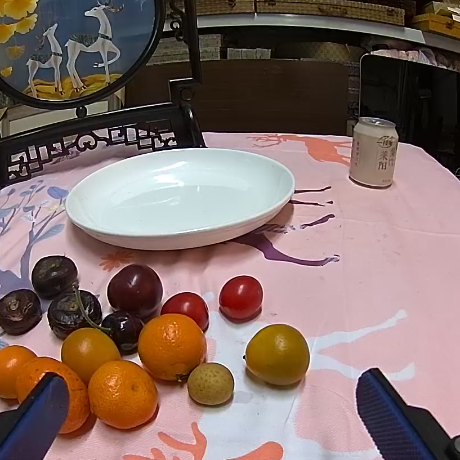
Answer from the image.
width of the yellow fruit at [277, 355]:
4 centimeters
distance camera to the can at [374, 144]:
40 centimeters
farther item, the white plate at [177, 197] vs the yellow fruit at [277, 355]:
The white plate
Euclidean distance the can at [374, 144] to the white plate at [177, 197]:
27 centimeters
